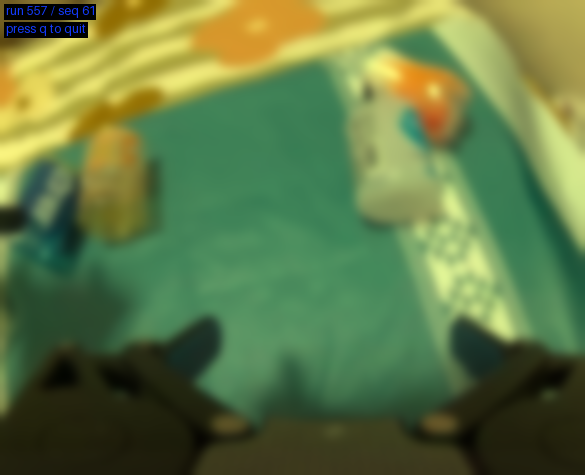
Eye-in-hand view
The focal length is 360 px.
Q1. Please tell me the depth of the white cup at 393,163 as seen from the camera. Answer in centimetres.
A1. 21

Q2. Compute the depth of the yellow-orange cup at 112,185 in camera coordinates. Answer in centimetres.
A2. 24

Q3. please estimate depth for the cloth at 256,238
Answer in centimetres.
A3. 27

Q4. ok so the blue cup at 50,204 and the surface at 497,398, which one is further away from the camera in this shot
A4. blue cup at 50,204

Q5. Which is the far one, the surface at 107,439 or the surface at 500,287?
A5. surface at 500,287

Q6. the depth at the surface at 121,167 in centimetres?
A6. 25

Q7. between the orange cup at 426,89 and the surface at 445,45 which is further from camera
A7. surface at 445,45

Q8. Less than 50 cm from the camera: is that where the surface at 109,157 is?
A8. yes

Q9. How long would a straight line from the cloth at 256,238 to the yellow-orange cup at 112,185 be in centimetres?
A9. 12

